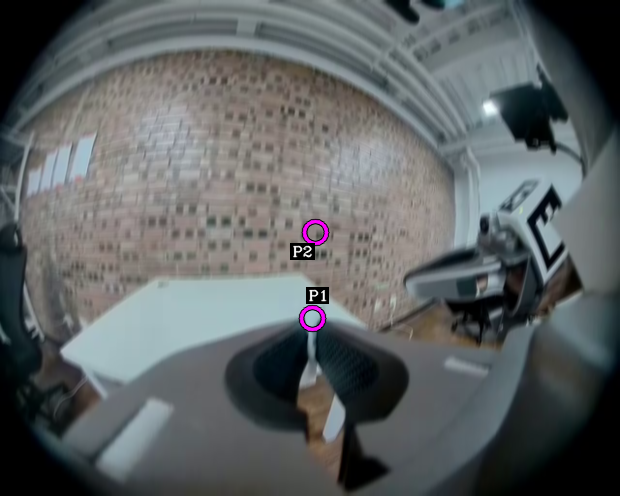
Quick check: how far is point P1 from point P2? 0.786m
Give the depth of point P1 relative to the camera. 0.100m
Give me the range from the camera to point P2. 0.873m
